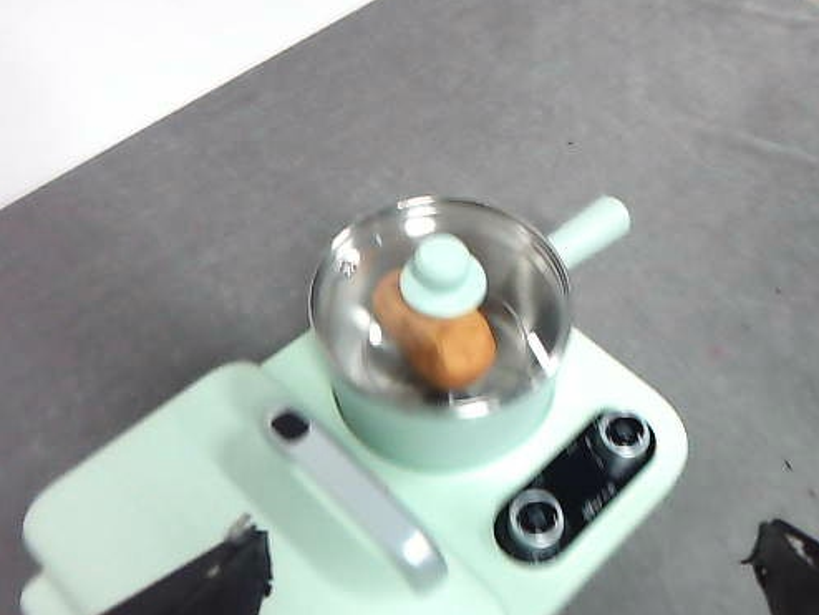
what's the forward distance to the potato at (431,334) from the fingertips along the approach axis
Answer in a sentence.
The approach-axis offset between the TCP and the potato at (431,334) is 31.6 cm.
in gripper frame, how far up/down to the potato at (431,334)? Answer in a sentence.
The TCP, moving up or down in the gripper's own frame to center on the potato at (431,334), needs to go 6.5 cm down.
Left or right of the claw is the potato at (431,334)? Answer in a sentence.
In the photo, the potato at (431,334) is found to the left of the gripper.
